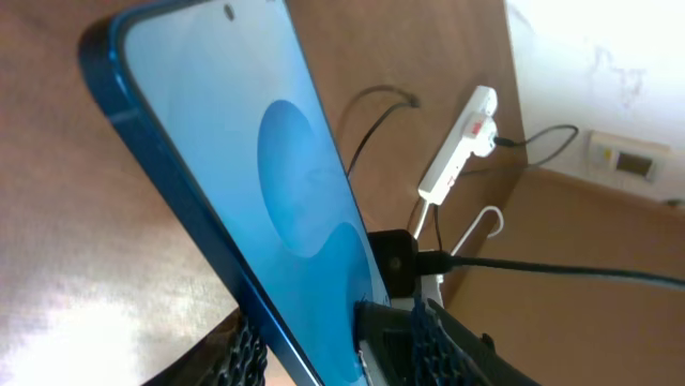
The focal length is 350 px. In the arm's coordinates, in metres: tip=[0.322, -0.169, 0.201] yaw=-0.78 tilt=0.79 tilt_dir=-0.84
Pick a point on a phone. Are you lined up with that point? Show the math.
Phone: pixel (194, 64)
Where the gripper would land, going straight down: (319, 300)
Gap right in the image ~ -0.019 m
Gap up in the image ~ 0.065 m
Image right, in the arm's axes = (cos(yaw), sin(yaw)) = (cos(-0.78), sin(-0.78)) = (0.711, -0.703)
Image up, in the arm's axes = (-sin(yaw), cos(yaw)) = (0.703, 0.711)
Move = gap right * image right + gap up * image up = -0.019 * (0.711, -0.703) + 0.065 * (0.703, 0.711) = (0.032, 0.060) m
Goal = tip + move = (0.322, -0.169) + (0.032, 0.060) = (0.354, -0.109) m
Length of the move = sqrt(0.032**2 + 0.060**2) = 0.068 m
Lined up (within 0.02 m)? 0.068 >= 0.02, so no
